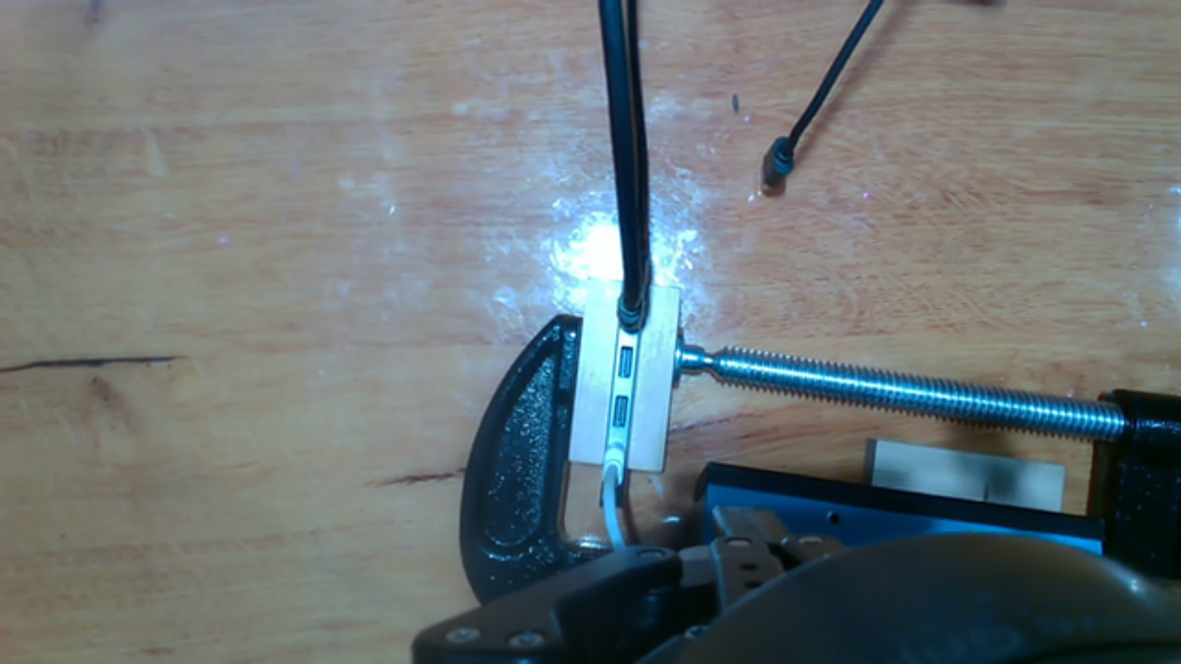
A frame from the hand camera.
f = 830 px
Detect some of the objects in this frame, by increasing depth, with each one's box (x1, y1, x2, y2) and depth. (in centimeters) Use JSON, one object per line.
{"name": "black USB cable", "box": [600, 0, 651, 332], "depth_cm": 24.8}
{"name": "white cable", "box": [602, 467, 627, 550], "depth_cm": 32.9}
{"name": "silver metal block", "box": [865, 439, 1065, 511], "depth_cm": 34.1}

